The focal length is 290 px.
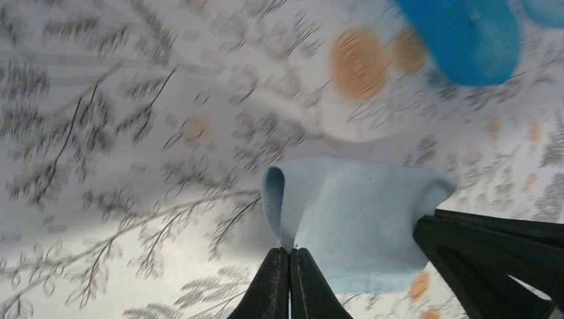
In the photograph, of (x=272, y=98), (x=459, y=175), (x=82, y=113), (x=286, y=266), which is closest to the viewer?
(x=286, y=266)

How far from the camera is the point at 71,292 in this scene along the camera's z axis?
0.117 metres

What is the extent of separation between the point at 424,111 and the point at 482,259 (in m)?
0.097

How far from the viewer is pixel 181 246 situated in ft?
0.436

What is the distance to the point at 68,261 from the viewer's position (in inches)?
4.52

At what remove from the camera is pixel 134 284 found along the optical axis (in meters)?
0.127

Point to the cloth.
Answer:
(360, 212)

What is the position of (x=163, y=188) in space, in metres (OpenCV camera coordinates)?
(-0.052, 0.013, 0.126)

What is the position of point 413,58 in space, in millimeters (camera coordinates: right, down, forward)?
(80, -61, 175)

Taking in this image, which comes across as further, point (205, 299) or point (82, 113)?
point (205, 299)

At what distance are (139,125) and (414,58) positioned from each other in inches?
6.22

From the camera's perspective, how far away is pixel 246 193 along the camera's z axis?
5.61 inches

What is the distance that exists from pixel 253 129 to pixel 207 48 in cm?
4.1

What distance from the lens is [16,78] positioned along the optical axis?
100 mm

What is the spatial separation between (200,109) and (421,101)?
0.138 metres

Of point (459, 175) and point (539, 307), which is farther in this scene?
point (459, 175)

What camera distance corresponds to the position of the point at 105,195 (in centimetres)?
11.7

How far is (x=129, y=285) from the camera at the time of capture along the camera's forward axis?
126 millimetres
